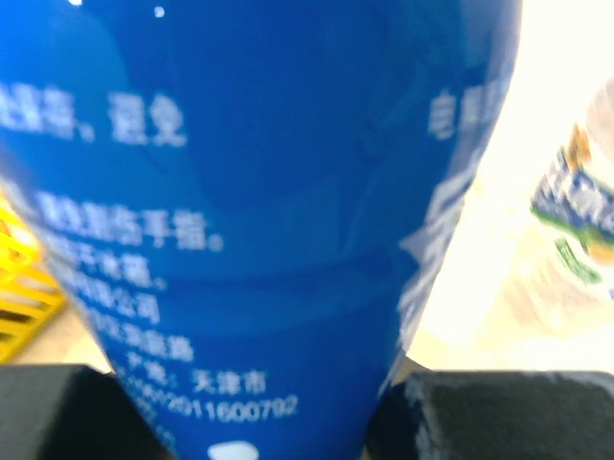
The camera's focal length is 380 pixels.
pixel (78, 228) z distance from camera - 4.4 cm
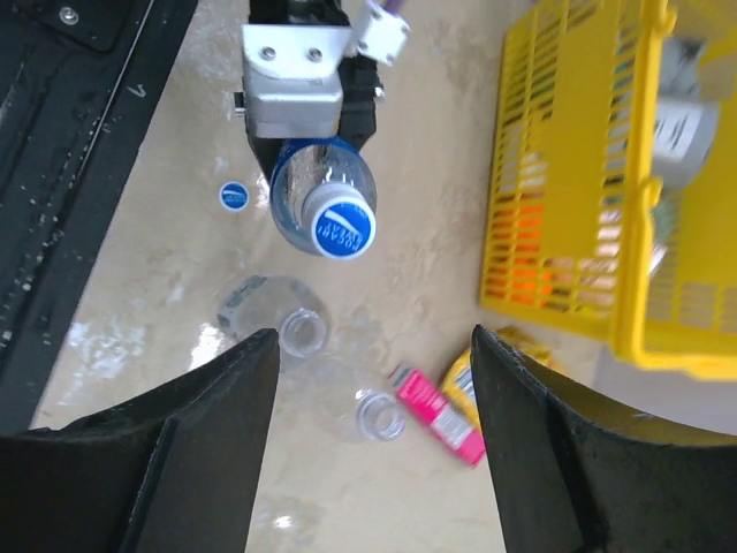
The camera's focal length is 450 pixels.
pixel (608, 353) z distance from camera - 72.1 cm
